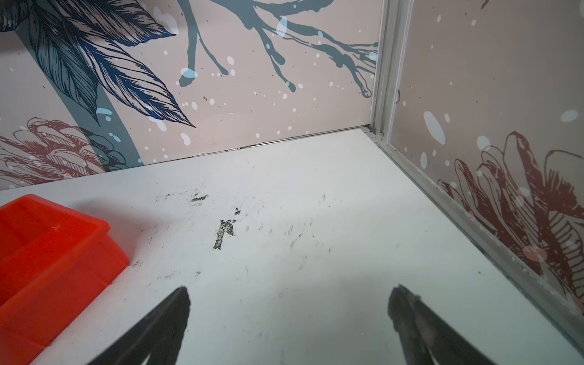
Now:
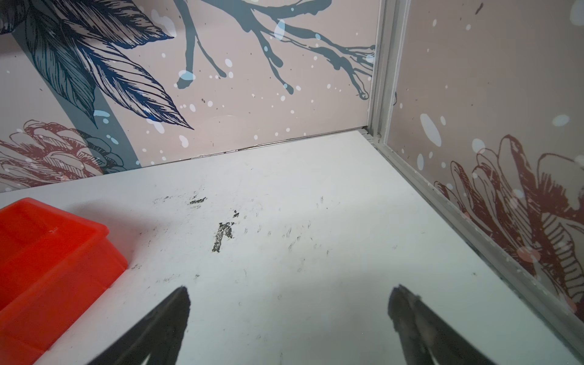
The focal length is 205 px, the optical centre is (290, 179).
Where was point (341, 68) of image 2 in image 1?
[344, 66]
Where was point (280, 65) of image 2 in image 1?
[282, 62]
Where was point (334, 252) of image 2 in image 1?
[336, 250]
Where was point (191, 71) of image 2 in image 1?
[193, 69]
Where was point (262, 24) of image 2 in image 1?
[264, 21]
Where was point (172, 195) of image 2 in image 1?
[174, 193]
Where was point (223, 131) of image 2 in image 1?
[225, 129]
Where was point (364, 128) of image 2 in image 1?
[367, 126]
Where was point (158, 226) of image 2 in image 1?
[159, 223]
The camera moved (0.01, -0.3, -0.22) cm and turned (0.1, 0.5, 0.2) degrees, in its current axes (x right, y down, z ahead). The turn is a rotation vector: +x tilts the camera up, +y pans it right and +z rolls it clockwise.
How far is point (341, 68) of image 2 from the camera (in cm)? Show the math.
In image 1: (344, 66)
Lens distortion: small, but non-square pixels can throw off triangulation
Estimated depth ~ 43.7 cm
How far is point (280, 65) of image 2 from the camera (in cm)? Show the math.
In image 1: (282, 62)
Lens distortion: small, but non-square pixels can throw off triangulation
Estimated depth ~ 42.1 cm
